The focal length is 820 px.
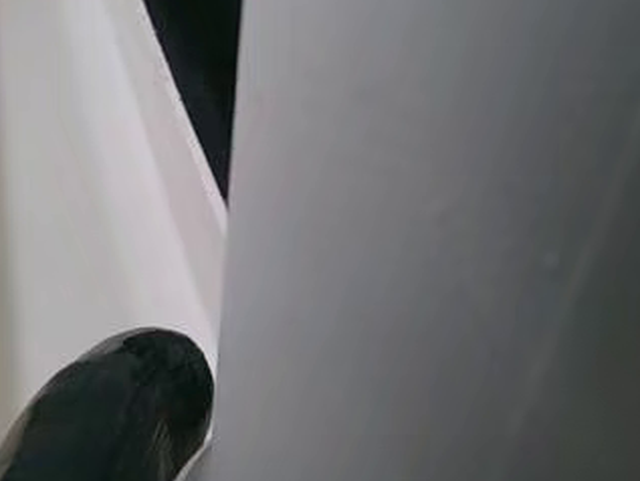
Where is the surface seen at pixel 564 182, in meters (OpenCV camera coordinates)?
(0.013, -0.003, 0.045)

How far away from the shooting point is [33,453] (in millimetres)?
63

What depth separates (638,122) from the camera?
4.3 cm

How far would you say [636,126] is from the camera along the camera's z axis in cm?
4.3

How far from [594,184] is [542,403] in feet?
0.048

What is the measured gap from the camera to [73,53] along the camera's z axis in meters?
0.276

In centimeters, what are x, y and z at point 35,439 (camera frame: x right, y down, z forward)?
(-2.3, 1.6, 6.5)

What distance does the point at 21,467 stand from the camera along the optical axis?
0.203 feet

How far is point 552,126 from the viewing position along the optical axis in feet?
0.145

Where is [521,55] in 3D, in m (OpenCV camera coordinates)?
(0.010, -0.010, 0.043)

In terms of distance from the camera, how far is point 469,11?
4.3 cm

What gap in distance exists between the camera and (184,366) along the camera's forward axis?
0.269ft

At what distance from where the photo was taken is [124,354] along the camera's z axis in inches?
3.05
